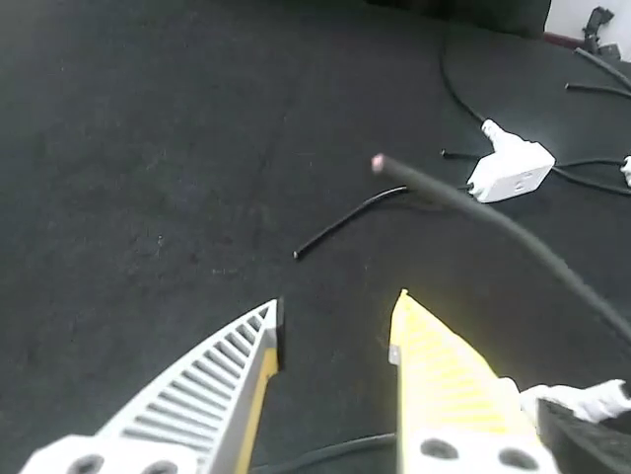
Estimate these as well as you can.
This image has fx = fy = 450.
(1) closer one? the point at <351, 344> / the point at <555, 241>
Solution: point at <351, 344>
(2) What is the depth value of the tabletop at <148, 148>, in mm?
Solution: 286
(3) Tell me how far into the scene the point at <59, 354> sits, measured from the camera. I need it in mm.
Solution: 221
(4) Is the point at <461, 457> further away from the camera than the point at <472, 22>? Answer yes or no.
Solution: no
